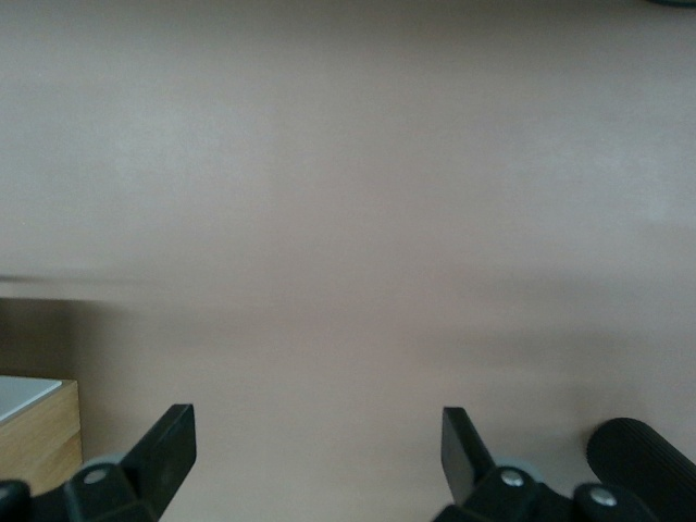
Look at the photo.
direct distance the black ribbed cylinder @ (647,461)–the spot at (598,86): 43.8 cm.
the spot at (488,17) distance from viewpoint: 49.3 cm.
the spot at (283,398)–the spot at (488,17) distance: 54.7 cm.
